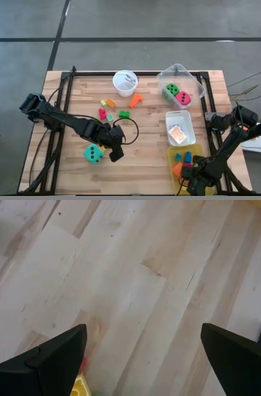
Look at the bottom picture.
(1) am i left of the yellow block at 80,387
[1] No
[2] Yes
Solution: 1
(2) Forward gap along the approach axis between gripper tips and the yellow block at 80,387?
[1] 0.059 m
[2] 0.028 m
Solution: 1
